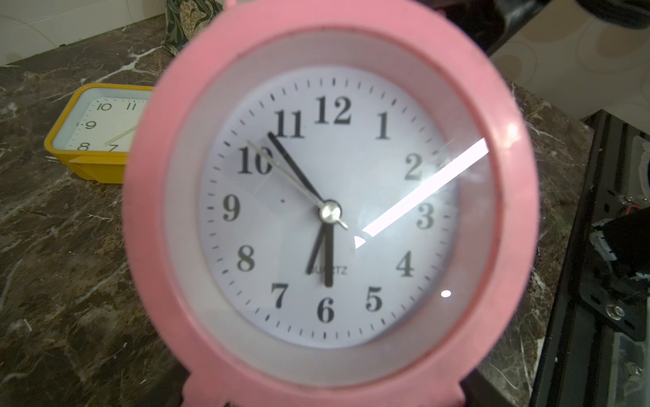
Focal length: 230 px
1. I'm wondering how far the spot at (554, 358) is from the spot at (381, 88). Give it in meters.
~0.321 meters
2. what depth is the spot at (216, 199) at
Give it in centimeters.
~6.8 centimeters
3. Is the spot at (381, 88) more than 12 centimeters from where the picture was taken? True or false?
False
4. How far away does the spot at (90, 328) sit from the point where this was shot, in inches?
~7.5 inches
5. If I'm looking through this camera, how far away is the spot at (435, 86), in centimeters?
~6.1 centimeters
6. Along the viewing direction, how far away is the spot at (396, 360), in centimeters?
~6.3 centimeters
